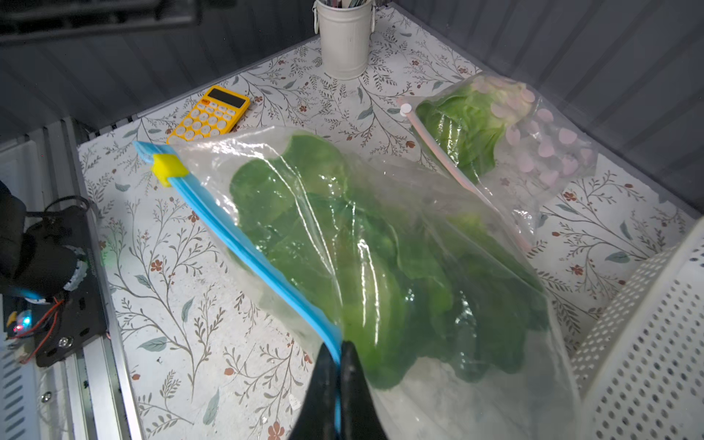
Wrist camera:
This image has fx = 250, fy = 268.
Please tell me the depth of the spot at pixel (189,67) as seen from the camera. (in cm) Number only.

51.4

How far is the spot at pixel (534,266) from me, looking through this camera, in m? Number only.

0.318

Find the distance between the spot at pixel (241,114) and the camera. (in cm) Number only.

43.4

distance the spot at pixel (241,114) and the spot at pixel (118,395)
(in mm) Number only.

392

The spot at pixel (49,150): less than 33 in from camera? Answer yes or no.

Yes

